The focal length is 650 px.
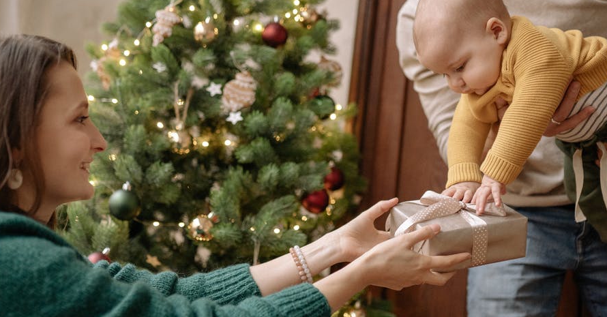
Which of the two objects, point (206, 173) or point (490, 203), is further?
point (206, 173)

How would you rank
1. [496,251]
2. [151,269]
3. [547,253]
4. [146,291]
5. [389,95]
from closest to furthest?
[146,291] → [496,251] → [547,253] → [151,269] → [389,95]

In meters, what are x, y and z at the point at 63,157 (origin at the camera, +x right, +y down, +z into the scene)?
(-0.40, 0.00, 1.09)

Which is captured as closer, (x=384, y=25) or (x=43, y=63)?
(x=43, y=63)

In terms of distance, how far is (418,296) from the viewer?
2.41 meters

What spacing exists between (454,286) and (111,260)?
3.93 ft

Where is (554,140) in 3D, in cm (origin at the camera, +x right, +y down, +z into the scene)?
(61, -4, 160)

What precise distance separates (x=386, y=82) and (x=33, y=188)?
5.51 ft

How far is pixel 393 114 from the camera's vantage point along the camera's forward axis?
2.50m

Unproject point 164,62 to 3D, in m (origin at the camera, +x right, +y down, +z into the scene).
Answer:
(-0.42, -0.29, 1.97)

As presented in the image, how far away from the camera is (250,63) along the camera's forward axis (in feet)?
8.25

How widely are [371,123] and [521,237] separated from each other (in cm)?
138

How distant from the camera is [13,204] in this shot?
3.50 feet

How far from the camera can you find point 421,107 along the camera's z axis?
2.44m

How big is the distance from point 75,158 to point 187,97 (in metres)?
0.92

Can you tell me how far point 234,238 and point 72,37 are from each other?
154 cm

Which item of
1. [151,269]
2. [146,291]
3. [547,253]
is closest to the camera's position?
[146,291]

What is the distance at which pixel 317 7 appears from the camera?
8.91 feet

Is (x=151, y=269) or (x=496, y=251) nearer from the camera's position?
(x=496, y=251)

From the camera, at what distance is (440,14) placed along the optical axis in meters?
1.28

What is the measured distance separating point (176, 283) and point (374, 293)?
4.28 feet

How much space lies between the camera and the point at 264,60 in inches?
77.8

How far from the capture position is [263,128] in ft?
6.38
